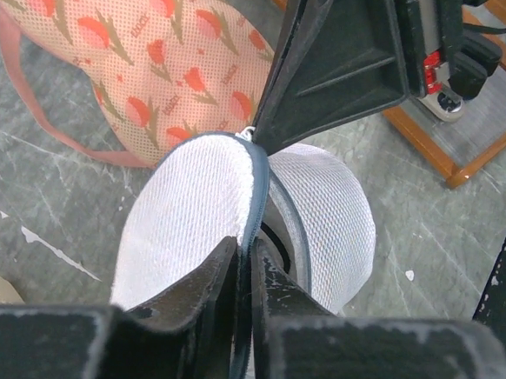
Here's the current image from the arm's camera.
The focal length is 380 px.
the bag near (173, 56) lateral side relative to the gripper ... left
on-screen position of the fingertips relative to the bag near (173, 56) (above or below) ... below
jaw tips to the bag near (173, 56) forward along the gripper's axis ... 0.247 meters
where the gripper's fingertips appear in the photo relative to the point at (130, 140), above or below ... below
